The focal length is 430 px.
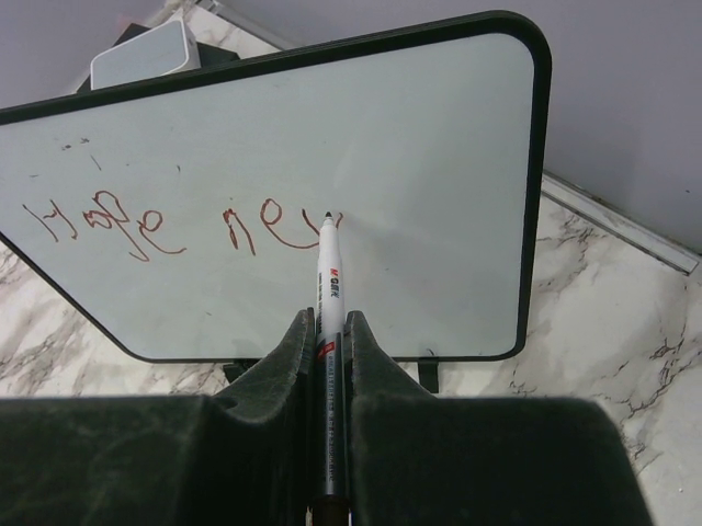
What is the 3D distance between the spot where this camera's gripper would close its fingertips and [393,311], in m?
0.10

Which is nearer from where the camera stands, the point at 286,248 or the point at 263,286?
the point at 286,248

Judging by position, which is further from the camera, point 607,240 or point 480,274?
point 607,240

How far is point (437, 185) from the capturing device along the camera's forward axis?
0.18m

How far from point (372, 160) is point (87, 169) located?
13.8 centimetres

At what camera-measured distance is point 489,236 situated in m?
0.20

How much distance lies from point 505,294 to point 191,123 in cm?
17.0

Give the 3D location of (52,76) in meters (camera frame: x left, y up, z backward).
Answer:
(0.369, 0.232, -0.518)

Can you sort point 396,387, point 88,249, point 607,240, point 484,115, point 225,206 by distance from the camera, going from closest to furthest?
point 396,387 → point 484,115 → point 225,206 → point 88,249 → point 607,240

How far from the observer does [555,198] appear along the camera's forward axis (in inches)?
13.27

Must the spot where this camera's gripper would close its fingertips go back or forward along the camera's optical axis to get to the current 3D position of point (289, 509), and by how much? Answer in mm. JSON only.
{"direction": "back", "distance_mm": 77}

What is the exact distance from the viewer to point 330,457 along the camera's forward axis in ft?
0.30

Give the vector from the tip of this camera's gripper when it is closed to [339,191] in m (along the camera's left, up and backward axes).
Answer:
(0.001, 0.053, -0.042)

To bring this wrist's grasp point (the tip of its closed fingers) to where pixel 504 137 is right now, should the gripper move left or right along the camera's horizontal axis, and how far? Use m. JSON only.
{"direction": "right", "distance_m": 0.062}

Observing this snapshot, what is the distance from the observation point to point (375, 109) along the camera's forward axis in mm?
160

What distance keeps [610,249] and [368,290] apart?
0.625ft

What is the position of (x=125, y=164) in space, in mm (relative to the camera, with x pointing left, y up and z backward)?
(106, 47, -198)

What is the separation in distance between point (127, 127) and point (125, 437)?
184 mm

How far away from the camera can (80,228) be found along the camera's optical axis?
237 mm

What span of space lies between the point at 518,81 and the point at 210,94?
0.11 meters

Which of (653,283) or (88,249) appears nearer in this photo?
(88,249)

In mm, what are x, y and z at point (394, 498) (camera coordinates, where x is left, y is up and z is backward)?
(-3, -16, -30)

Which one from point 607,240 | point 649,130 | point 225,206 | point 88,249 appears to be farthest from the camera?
point 607,240

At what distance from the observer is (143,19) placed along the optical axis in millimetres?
551

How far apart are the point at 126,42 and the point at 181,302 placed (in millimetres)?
301

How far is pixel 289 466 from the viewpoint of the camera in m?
0.07

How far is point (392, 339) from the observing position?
0.27 m
